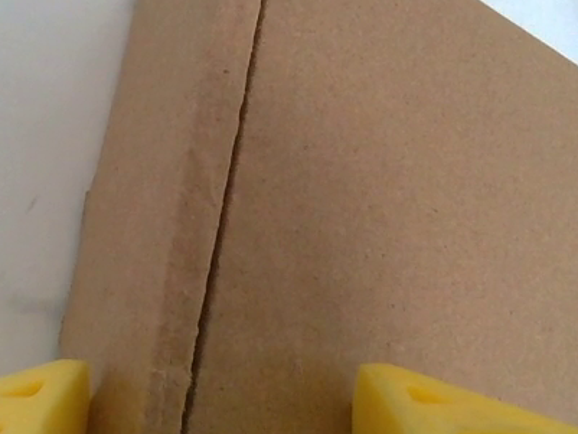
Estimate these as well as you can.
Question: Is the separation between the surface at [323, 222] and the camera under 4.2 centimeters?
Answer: No

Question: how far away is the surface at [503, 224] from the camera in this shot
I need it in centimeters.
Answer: Around 12.4 centimeters

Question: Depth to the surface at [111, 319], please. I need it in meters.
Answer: Around 0.092 meters

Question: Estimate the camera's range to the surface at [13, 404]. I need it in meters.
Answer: Around 0.071 meters

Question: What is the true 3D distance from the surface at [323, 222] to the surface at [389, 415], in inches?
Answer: Around 1.3 inches

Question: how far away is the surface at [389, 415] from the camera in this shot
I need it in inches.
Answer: Around 3.1 inches

